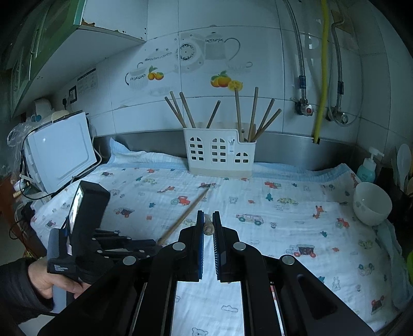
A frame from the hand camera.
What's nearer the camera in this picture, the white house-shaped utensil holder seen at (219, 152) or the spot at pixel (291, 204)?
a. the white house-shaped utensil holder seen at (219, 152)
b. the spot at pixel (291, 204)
b
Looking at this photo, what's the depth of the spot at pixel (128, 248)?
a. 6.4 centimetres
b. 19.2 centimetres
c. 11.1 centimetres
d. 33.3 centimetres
b
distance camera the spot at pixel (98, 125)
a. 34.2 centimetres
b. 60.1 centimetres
b
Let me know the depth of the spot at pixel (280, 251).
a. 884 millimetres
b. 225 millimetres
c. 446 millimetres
b
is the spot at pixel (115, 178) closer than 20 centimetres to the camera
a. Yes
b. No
b
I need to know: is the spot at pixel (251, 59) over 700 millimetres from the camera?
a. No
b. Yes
a
